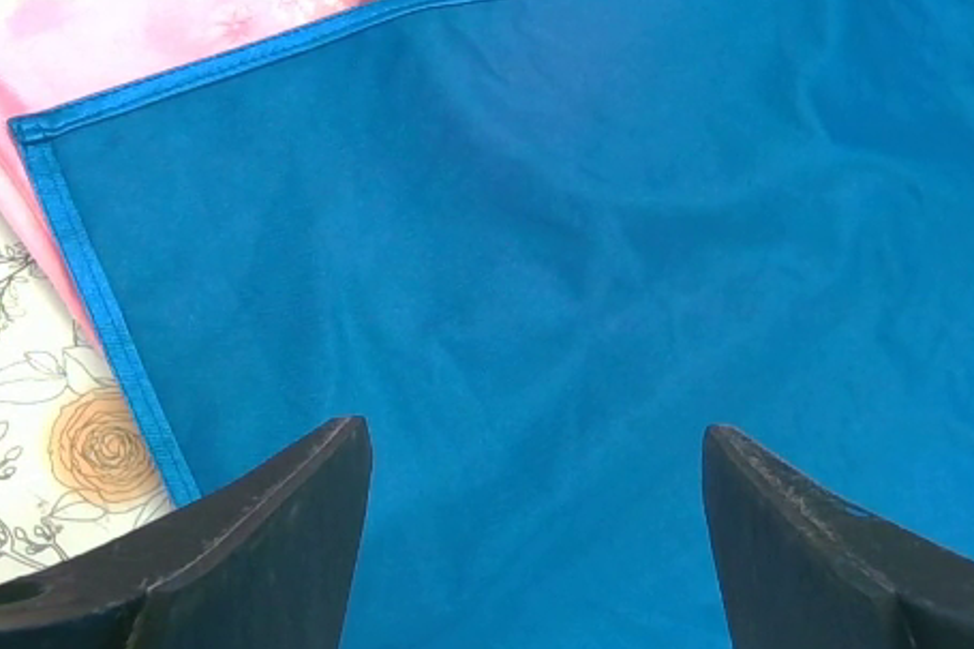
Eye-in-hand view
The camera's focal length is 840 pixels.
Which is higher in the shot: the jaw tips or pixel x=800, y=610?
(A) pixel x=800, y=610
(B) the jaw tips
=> (B) the jaw tips
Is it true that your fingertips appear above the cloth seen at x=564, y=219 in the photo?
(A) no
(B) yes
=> (A) no
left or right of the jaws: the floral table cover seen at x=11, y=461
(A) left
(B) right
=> (A) left
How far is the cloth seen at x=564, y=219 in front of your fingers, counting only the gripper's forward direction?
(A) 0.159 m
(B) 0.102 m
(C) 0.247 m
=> (A) 0.159 m
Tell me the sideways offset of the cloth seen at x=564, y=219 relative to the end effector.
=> 0.010 m right
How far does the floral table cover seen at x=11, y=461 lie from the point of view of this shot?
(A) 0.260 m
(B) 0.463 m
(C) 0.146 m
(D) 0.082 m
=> (A) 0.260 m
